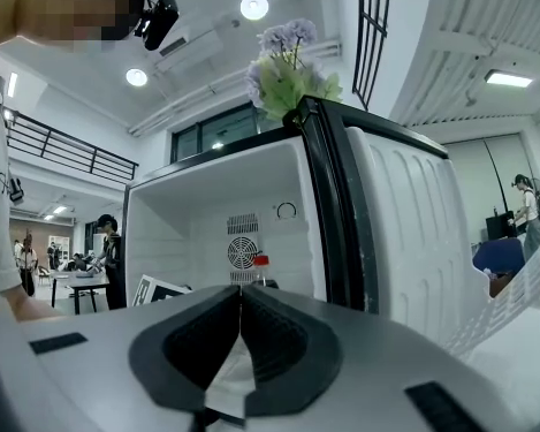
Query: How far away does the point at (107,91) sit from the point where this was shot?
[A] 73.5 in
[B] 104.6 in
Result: B
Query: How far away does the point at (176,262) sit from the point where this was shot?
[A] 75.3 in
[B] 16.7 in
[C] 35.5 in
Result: B
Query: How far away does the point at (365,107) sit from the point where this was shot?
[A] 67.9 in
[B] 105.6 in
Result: B
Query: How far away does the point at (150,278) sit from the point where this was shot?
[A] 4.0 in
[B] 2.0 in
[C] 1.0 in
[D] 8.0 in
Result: D
